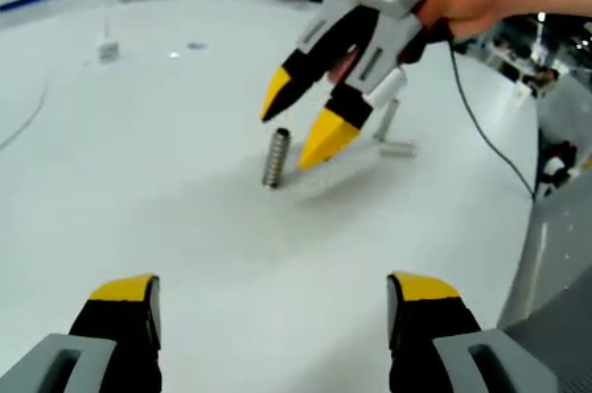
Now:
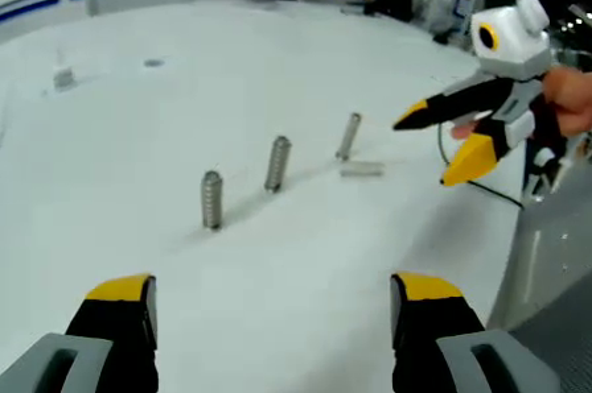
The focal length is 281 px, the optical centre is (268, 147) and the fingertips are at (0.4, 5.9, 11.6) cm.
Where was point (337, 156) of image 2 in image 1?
[374, 137]
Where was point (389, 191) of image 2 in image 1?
[420, 172]
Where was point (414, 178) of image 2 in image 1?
[444, 161]
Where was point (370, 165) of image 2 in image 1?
[406, 146]
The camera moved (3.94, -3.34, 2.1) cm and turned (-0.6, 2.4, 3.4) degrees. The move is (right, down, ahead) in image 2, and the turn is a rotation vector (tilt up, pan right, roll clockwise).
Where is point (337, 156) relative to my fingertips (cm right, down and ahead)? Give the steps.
In image 1: (374, 137)
Lens distortion: small
Corrected for the turn = (374, 137) rotated by (0.6, -2.4, -3.4) degrees = (360, 128)
Disparity in y = 128 − 156 = -28 px
Pixels from centre = 128 − 147 = -19 px
Depth = (focal length × move down − pixels from centre × move ahead) / disparity = (281 × (-3.34) − (-19) × 2.1) / (-28) = (-938.54 − (-39.9)) / (-28) = -898.64 / (-28) = 32.1 cm
Right of the camera = (x − centre x) × depth / focal length = (337 − 268) × 32.1 / 281 = 7.9 cm
Down from the camera = (y − centre y) × depth / focal length = (156 − 147) × 32.1 / 281 = 1.0 cm
From the fingertips = (right, down, depth) − fingertips = (7.9, 1.0, 32.1) − (0.4, 5.9, 11.6) = (7.5, -4.9, 20.5) cm
Would closing now pinch that exact spot? no
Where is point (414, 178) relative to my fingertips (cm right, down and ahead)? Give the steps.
In image 1: (444, 161)
Lens distortion: too large to triangulate
Depth by eye ≈ 30.6 cm
Right of the camera ≈ 17.6 cm
Down from the camera ≈ 3.8 cm
From the fingertips = (right, down, depth) − fingertips = (17.6, 3.8, 30.6) − (0.4, 5.9, 11.6) = (17.2, -2.1, 19.0) cm
Would closing now pinch that exact spot? no
